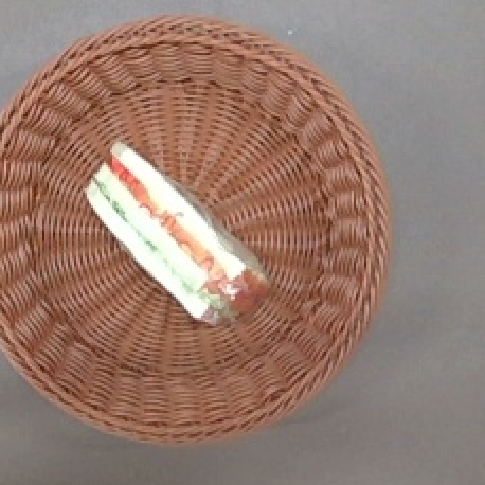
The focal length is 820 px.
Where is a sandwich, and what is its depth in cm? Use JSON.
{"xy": [174, 236], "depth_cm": 52.3}
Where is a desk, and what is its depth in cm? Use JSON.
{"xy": [460, 469], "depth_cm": 66.5}
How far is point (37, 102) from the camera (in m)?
0.552
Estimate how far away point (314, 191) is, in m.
0.600
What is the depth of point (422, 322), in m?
0.636
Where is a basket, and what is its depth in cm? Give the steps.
Position in the image: (37, 312)
Endpoints: (178, 18), (178, 441)
Apparent size = 441 - 18 = 423 px
Actual size ≈ 29.0 cm
Distance = focal length * actual size / apparent size = 820 * 29.0 / 423 = 56.2 cm
